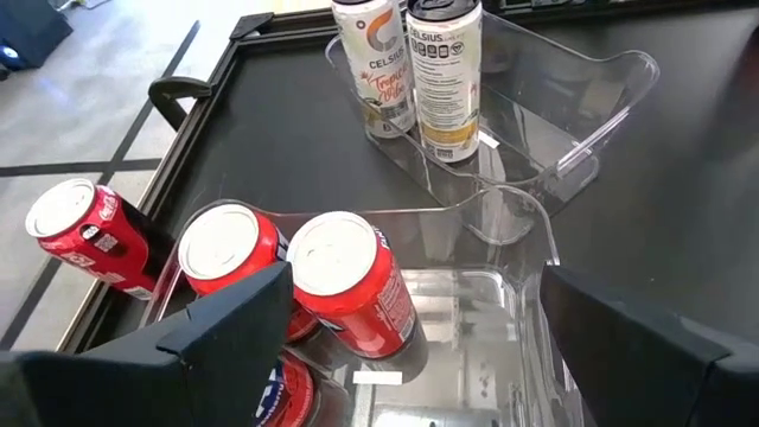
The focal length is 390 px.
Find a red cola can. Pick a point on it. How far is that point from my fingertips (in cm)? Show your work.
Where the fingertips would meet: pixel (418, 284), depth ≈ 11.0 cm
Red cola can: pixel (351, 291), depth ≈ 21.0 cm
Ahead = object depth − fingertip depth = 21.0 − 11.0 = 10.0 cm
Right of the fingertips ≈ -2.7 cm
Down from the fingertips ≈ 2.2 cm
Straight-line distance = √(ahead² + right² + down²) = √(10.0² + (-2.7)² + 2.2²) = 10.6 cm
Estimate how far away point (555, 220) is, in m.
0.345
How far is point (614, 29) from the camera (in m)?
0.467
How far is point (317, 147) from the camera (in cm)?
45.7
